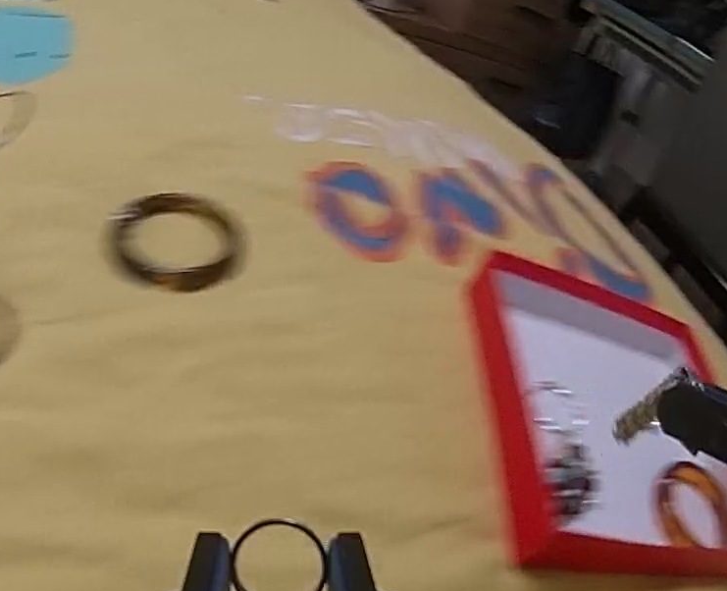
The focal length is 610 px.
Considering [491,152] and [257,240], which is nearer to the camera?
[257,240]

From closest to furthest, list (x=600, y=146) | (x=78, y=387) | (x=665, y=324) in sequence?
(x=78, y=387)
(x=665, y=324)
(x=600, y=146)

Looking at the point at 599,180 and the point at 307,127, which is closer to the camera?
the point at 307,127

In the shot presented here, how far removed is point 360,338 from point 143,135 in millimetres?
228

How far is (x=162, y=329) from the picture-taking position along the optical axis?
0.289m

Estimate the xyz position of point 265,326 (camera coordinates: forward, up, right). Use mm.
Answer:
(316, -16, -52)

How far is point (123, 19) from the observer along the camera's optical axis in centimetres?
63.1

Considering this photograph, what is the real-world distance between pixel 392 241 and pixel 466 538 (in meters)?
0.223

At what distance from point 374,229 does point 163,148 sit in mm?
162

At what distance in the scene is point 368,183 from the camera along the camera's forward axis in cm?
47.3

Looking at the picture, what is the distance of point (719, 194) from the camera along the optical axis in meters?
1.018

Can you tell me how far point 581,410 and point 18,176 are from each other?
1.293 ft

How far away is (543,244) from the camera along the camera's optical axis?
0.502 metres

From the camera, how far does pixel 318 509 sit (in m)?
0.246

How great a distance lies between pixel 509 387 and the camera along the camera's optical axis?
32.2 centimetres

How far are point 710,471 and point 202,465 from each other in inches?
13.95

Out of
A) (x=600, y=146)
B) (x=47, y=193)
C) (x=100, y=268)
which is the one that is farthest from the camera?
(x=600, y=146)

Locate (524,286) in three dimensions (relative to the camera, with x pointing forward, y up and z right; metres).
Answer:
(0.416, 0.009, 0.113)

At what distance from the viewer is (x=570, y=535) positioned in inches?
9.93

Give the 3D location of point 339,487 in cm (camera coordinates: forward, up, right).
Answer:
(25.8, -8.5, -1.0)

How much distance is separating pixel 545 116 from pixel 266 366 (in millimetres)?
1694

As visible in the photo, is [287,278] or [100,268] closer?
[100,268]

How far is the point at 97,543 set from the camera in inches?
7.83
